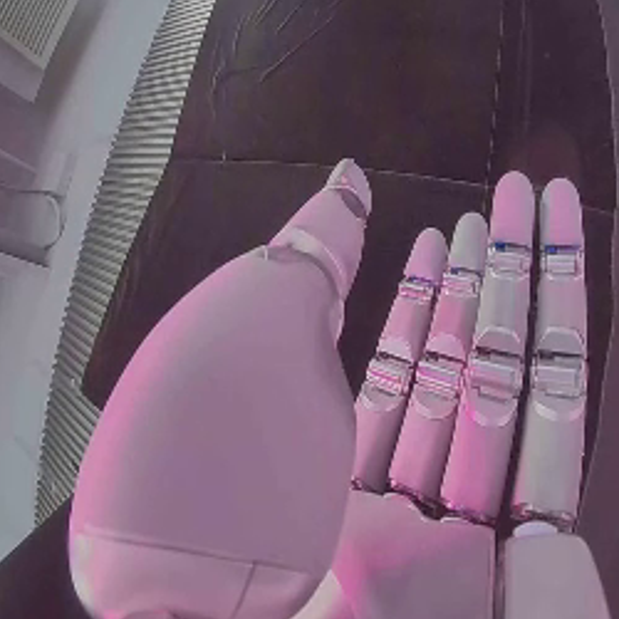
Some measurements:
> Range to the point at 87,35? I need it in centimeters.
Around 134.0 cm.
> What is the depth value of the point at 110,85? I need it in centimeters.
Around 131.0 cm.
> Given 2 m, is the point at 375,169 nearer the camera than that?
Yes.
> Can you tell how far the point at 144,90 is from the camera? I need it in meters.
Around 1.213 m.
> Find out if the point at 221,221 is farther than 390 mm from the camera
Yes.
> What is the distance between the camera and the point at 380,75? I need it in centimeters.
Around 72.4 cm.
